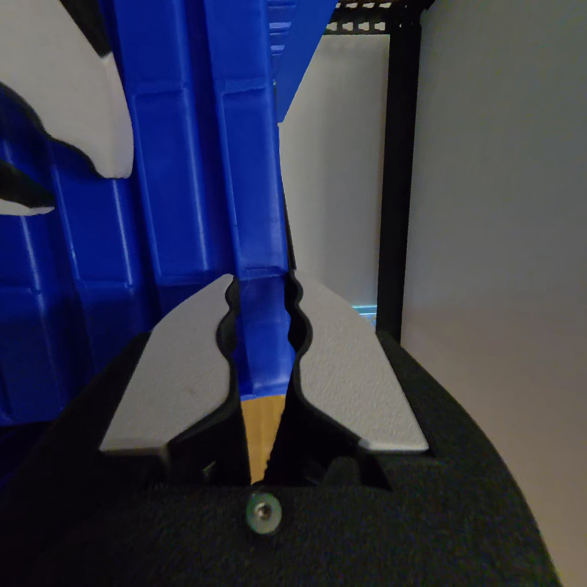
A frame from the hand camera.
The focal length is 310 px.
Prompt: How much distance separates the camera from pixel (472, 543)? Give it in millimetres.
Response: The camera is separated from pixel (472, 543) by 50 millimetres.

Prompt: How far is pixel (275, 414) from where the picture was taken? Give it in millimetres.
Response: In this image, the depth of pixel (275, 414) is roughly 457 millimetres.

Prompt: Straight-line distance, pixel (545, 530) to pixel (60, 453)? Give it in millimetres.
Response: A string stretched from pixel (545, 530) to pixel (60, 453) would measure 529 millimetres.

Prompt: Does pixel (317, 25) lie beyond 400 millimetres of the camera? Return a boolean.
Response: False

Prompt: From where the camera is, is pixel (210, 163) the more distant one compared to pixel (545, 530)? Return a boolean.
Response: False

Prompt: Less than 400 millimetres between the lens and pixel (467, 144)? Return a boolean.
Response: False

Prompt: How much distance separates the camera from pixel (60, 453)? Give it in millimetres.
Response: Pixel (60, 453) sits 57 millimetres from the camera.

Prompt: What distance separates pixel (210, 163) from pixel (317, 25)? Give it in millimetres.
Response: distance from pixel (210, 163) to pixel (317, 25) is roughly 124 millimetres

